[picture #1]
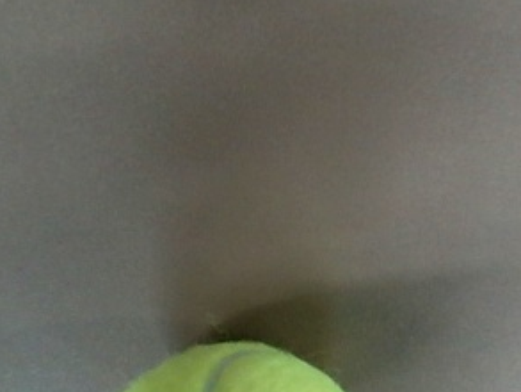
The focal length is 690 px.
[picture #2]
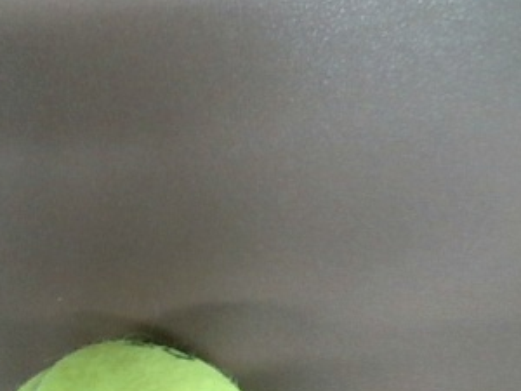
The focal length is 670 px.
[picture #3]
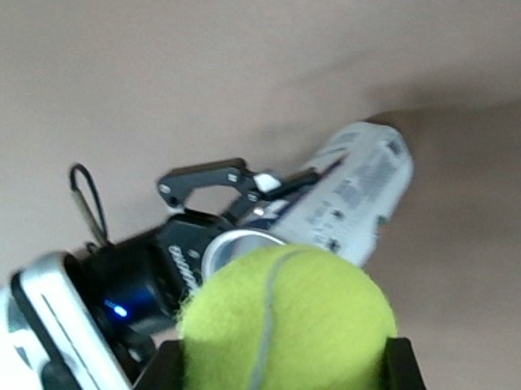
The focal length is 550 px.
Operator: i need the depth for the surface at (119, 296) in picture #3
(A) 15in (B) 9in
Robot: A
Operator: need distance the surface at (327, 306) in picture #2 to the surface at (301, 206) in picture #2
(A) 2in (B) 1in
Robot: B
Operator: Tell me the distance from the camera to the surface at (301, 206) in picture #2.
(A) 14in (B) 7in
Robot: B
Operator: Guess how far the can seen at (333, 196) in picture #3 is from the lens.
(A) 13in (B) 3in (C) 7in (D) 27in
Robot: A
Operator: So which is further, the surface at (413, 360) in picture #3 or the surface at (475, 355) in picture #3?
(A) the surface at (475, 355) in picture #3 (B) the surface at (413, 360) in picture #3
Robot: A
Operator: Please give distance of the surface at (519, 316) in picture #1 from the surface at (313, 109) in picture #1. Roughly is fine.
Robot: 3in
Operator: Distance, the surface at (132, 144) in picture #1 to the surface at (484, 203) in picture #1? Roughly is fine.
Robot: 3in
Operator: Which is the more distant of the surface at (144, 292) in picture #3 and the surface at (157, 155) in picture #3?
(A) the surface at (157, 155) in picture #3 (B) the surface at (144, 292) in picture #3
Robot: A
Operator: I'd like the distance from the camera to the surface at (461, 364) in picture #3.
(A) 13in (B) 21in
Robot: B
